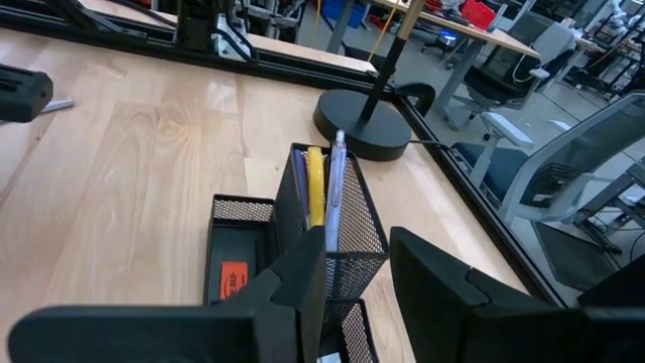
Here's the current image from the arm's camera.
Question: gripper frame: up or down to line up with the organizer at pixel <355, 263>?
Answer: Down

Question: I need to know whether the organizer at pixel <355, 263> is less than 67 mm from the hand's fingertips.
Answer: Nope

